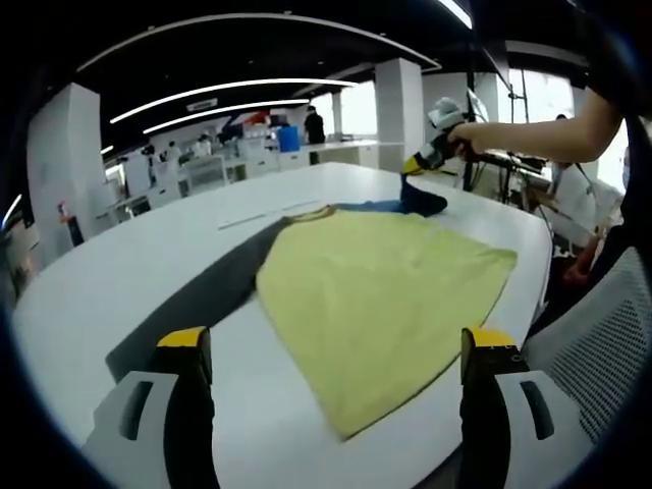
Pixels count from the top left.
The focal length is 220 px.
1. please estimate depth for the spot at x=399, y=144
about 355 cm
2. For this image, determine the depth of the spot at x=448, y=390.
about 14 cm
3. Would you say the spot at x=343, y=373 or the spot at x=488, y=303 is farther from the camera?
the spot at x=488, y=303
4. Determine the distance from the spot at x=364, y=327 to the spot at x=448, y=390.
about 11 cm
